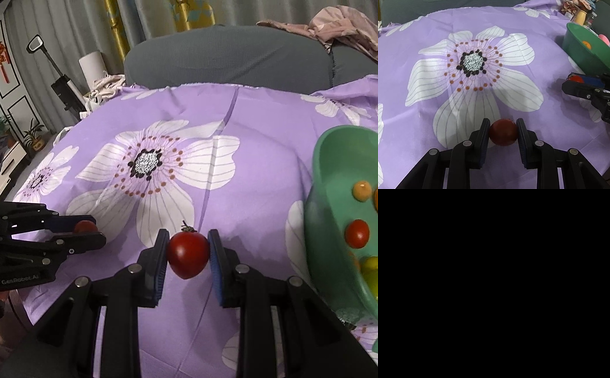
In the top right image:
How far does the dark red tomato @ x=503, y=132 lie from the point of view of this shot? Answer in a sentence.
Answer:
The dark red tomato @ x=503, y=132 sits about 10.1 centimetres away.
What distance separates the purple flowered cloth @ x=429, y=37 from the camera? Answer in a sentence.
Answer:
That's 23.0 centimetres.
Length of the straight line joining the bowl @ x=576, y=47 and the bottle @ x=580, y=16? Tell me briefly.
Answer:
~64.7 centimetres
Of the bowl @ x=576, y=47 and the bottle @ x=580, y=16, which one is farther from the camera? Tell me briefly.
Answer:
The bottle, I'd say.
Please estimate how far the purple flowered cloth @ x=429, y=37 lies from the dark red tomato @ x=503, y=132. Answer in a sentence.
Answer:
My estimate is 27.5 centimetres.
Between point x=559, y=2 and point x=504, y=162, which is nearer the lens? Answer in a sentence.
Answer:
Point x=504, y=162 is closer.
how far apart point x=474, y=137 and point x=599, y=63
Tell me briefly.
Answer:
Approximately 23.0 centimetres.
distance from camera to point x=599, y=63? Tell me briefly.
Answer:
Looks like 13.9 centimetres.
